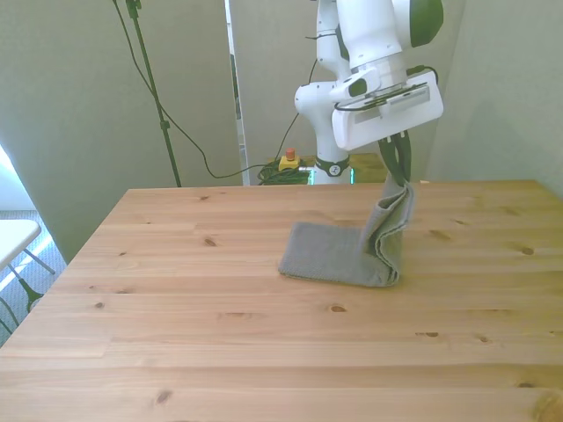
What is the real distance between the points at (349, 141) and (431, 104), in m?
0.17
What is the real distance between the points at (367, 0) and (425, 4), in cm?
12.5
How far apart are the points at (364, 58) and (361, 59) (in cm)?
0.6
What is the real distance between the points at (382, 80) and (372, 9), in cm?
10.3
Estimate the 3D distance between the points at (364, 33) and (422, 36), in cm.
13.8
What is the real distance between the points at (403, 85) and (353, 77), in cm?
8.6
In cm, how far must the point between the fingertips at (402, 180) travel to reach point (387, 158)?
5.3
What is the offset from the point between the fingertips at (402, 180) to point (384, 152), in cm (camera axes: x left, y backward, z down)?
3.9, 2.0, -4.9
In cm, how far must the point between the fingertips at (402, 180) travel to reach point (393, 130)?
10.0
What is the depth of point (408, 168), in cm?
63.2
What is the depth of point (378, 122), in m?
0.59
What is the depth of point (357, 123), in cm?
58.0
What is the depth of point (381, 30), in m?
0.53
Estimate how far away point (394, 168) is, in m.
0.63
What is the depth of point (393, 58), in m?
0.54
